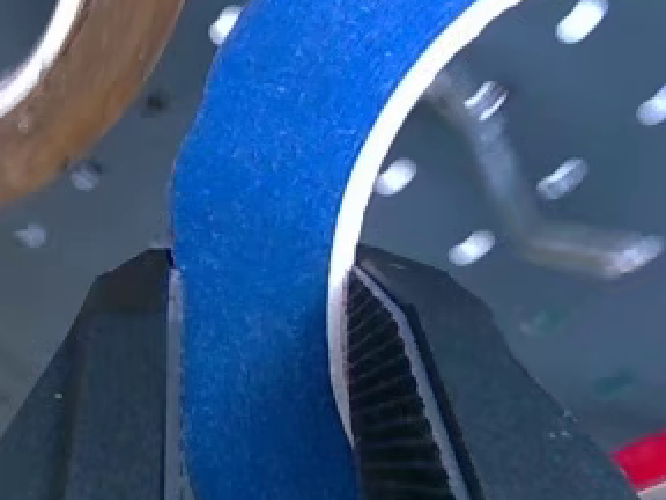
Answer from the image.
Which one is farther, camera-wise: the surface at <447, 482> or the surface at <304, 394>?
The surface at <304, 394>
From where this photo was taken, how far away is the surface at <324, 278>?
97mm
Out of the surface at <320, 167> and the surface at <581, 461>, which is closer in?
The surface at <581, 461>
